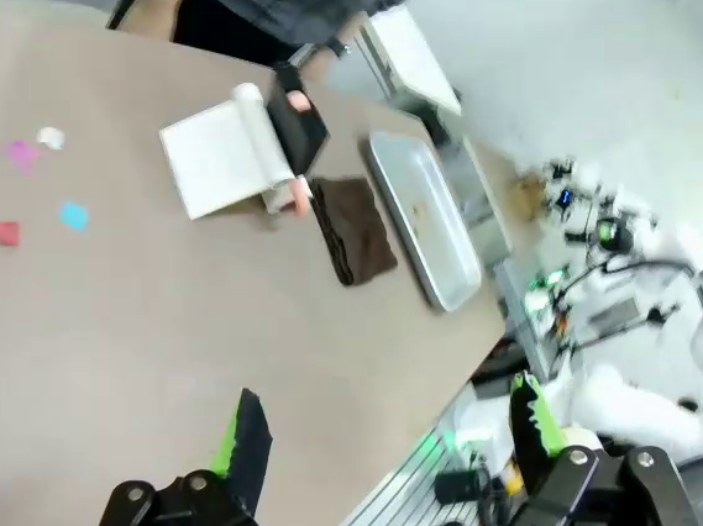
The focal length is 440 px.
Which is nearest the camera out of the point at x=508, y=88 and the point at x=278, y=277?
Answer:
That would be the point at x=278, y=277.
The point at x=419, y=457 is how far from the camera?
Answer:
About 84.5 cm.
The point at x=29, y=387 closer than the point at x=667, y=26? Write 1 for yes and 0 for no.
Answer:
1
The point at x=361, y=166 — depth?
Answer:
Somewhere near 77.7 cm.
